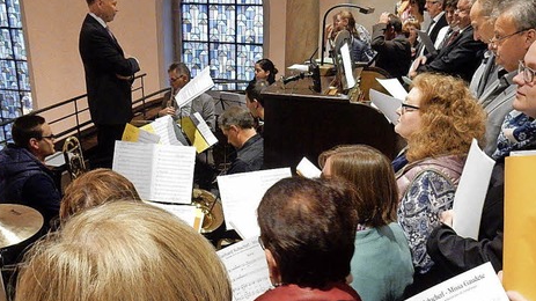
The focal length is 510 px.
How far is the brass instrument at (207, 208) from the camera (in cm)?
258.2
